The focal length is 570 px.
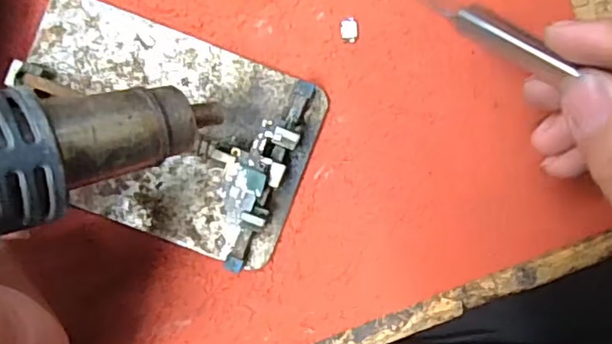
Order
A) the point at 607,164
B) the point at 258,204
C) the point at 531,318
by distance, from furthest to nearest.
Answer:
the point at 531,318 > the point at 258,204 > the point at 607,164

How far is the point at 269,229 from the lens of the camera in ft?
0.78

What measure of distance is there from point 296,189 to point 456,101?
0.249 ft

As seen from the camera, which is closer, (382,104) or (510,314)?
(382,104)

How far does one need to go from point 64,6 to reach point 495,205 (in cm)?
19.3

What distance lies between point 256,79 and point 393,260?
0.308 ft

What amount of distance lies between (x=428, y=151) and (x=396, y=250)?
0.04 metres

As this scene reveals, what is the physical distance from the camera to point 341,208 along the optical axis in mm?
240

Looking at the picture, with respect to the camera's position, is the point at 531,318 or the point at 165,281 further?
the point at 531,318

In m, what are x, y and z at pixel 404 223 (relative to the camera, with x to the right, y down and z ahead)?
(0.042, 0.022, 0.238)

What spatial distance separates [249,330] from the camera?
0.24 metres

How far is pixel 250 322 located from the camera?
9.49 inches

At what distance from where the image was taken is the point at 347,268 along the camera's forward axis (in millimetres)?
239

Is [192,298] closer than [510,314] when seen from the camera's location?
Yes

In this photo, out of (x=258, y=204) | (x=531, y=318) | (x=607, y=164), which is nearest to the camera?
(x=607, y=164)

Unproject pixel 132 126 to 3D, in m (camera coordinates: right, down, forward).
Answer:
(-0.048, -0.013, 0.169)

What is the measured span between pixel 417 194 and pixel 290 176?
5.4 cm

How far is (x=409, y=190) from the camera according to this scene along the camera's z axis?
23.8cm

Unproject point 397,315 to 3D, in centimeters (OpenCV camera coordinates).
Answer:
(4.0, 6.2, 24.2)

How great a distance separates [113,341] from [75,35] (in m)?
0.12

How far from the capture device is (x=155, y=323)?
243 millimetres

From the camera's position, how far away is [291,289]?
24.1 centimetres

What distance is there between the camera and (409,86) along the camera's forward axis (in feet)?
0.78
